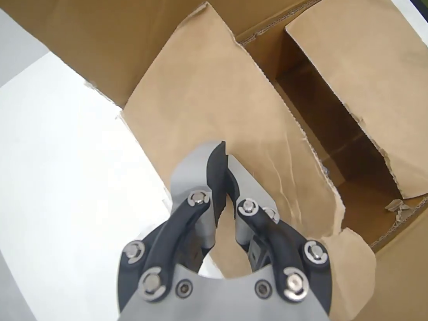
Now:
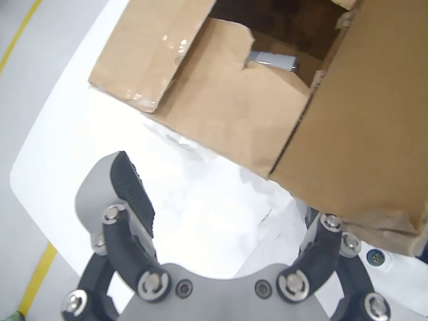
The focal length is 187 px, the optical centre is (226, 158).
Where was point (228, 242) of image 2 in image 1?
hidden
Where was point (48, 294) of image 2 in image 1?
out of view
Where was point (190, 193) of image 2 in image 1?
hidden
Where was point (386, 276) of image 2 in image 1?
out of view
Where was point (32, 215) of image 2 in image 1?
out of view
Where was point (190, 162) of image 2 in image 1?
hidden
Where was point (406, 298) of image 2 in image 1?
out of view
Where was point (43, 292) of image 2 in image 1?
out of view
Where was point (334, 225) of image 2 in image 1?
on the gripper
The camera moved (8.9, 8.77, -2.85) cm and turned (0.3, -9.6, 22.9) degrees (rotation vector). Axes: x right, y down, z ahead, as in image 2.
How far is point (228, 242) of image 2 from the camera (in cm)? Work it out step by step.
Match in image 1: hidden, so can't triangulate
Depth by eye ≈ 33.1 cm
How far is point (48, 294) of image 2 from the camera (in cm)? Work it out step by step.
Match in image 1: out of view, so can't triangulate
Depth by eye ≈ 112.3 cm
